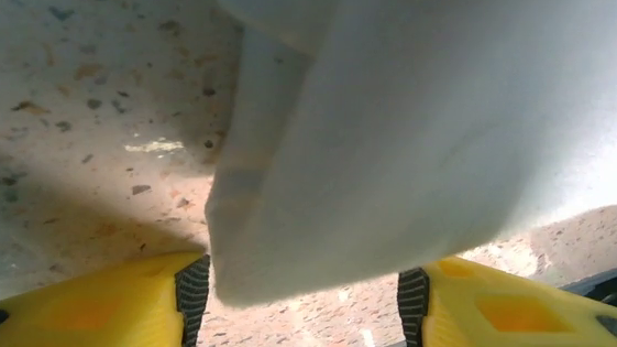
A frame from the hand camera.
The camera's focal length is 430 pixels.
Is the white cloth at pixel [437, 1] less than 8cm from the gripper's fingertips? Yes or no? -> yes
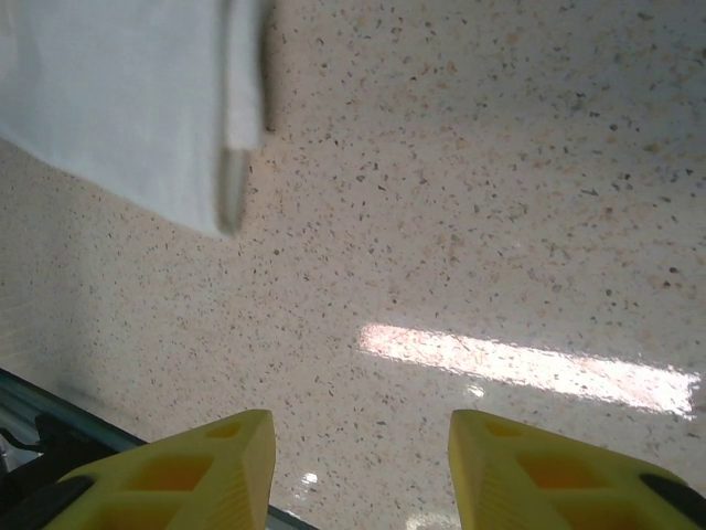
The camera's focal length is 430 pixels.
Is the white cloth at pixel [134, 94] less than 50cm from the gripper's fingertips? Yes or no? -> yes
